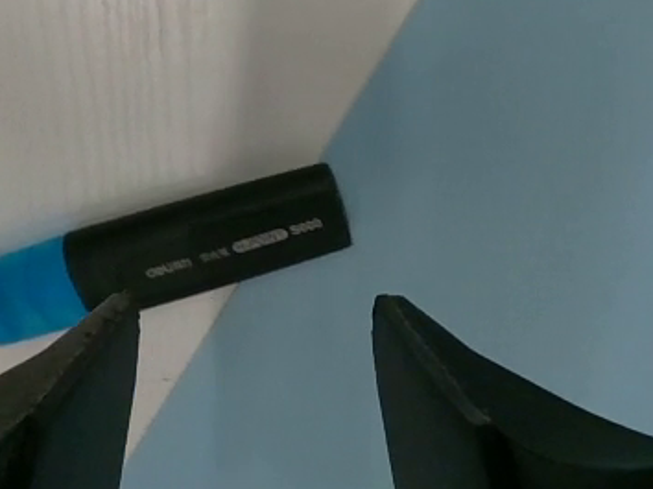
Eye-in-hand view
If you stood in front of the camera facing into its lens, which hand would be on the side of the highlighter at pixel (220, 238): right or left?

right

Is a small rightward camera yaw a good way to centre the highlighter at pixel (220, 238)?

no

